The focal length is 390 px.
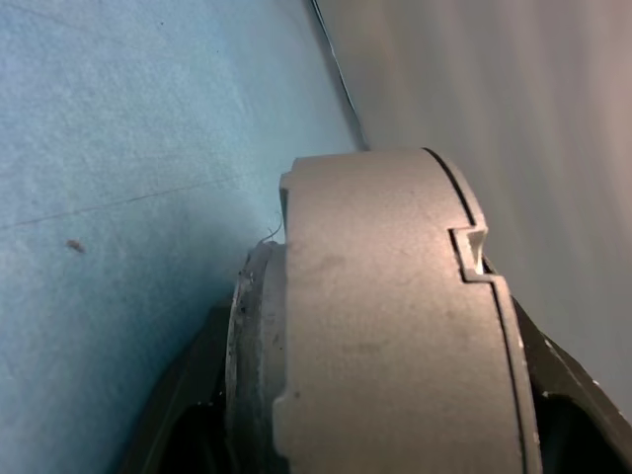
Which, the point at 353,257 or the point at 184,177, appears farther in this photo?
the point at 184,177

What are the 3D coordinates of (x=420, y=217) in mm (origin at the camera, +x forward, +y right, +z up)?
(68, 18, 4)

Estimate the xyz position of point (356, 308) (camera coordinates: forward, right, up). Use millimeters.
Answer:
(61, 6, -10)

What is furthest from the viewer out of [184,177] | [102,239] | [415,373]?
[184,177]

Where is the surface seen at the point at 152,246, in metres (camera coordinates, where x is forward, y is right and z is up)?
(0.090, -0.038, -0.001)

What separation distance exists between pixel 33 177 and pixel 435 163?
76 mm

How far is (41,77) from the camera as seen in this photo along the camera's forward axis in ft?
0.257

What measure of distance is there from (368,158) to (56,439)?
0.074 meters

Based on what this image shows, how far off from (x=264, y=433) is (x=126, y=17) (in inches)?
4.47

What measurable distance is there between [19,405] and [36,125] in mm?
50

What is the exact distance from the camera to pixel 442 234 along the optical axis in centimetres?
6.6

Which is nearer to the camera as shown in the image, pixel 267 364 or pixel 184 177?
pixel 267 364

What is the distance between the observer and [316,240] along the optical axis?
0.219ft

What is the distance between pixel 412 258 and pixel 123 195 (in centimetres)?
6.5

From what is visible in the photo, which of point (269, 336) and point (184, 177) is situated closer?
point (269, 336)

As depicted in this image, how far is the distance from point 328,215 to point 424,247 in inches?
0.68

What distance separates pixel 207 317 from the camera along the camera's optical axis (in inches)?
3.59

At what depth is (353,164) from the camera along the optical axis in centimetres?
7.9

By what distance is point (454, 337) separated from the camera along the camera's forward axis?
6.0 centimetres

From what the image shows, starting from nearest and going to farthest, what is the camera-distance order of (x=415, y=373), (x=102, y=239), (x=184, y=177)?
(x=415, y=373), (x=102, y=239), (x=184, y=177)

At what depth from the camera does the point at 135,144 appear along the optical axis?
9.6 centimetres

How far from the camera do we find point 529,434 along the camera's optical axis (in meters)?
0.057

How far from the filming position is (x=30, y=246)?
0.217 ft
